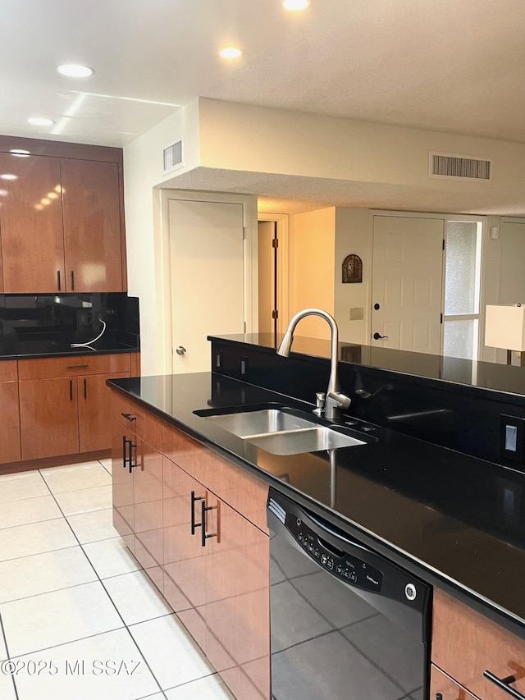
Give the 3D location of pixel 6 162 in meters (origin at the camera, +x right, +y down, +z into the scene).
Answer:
(-1.87, -1.36, 4.38)

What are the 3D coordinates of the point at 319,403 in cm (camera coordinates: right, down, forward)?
(23, 21, 240)

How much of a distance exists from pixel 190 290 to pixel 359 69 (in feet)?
6.69

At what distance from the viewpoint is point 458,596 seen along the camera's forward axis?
1.01m

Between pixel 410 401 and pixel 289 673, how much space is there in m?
0.91

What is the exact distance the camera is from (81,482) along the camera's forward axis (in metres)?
4.29

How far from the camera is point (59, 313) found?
5035 mm

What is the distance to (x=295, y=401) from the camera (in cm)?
270

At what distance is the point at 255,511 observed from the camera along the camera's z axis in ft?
5.77

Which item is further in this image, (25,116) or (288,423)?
(25,116)

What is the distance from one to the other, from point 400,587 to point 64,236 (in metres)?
4.14

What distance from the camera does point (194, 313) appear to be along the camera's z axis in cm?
450

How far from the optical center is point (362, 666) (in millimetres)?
1296

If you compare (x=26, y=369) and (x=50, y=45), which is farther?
(x=26, y=369)

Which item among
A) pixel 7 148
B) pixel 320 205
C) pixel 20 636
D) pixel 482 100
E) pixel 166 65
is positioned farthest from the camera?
pixel 320 205

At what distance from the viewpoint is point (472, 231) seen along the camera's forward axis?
6402 millimetres

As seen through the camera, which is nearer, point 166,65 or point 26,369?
point 166,65

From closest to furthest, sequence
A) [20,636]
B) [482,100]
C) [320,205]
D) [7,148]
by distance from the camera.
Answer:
[20,636]
[482,100]
[7,148]
[320,205]

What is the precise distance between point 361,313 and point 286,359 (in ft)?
9.77

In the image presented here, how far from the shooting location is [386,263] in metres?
5.79

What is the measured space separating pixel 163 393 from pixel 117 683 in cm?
121

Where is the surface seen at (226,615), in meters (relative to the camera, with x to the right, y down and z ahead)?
(-0.12, 0.87, 1.98)

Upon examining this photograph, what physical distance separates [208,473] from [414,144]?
3004 mm
